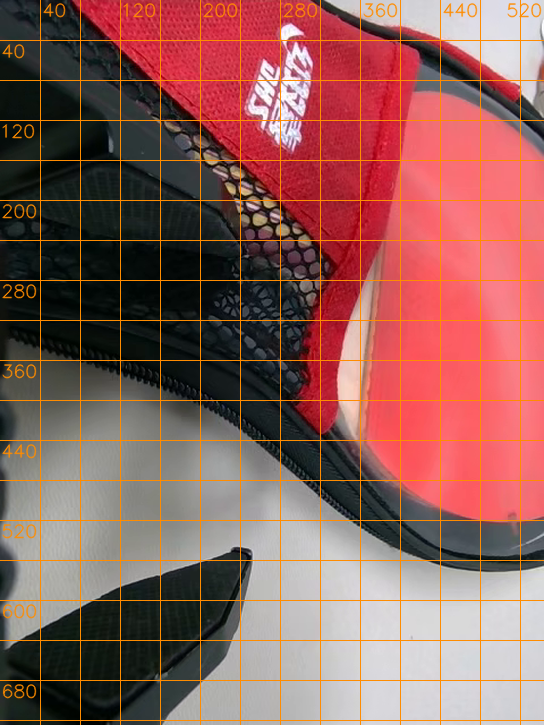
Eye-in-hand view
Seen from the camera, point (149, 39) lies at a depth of 101 millimetres.
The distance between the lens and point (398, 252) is 142 millimetres.
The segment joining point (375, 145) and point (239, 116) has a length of 44 millimetres.
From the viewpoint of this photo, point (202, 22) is 108 millimetres away.
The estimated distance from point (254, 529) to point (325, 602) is 33 millimetres.
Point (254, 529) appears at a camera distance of 124 millimetres.
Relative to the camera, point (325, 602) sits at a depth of 130 millimetres.
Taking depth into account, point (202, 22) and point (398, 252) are 84 millimetres apart.
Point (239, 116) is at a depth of 109 millimetres.
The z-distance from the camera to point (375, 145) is 130 millimetres.
